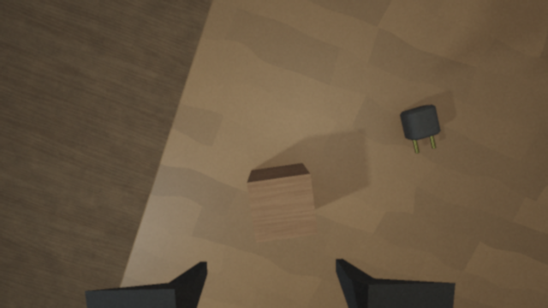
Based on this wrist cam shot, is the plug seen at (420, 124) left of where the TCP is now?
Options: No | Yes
No
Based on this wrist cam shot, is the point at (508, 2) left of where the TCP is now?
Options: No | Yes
No
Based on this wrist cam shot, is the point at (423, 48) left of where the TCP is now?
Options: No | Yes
No
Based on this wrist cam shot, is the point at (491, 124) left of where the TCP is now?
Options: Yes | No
No
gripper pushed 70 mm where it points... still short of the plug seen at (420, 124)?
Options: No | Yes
Yes
